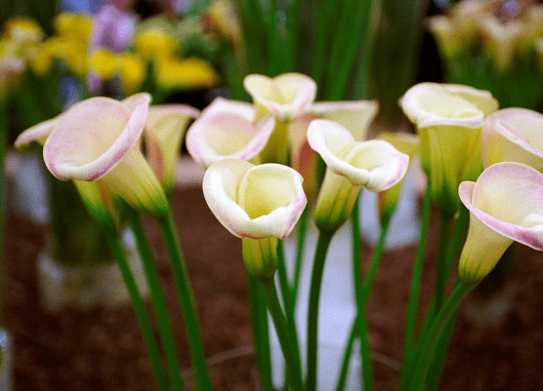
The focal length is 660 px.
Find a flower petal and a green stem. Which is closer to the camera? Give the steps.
Flower petal: pixel (105, 150), depth ≈ 46.4 cm
Green stem: pixel (417, 281), depth ≈ 56.9 cm
Depths: 46.4 < 56.9
Closer to the camera: flower petal
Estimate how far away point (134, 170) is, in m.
0.463
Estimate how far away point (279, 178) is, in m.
0.430
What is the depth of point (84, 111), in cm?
45.7
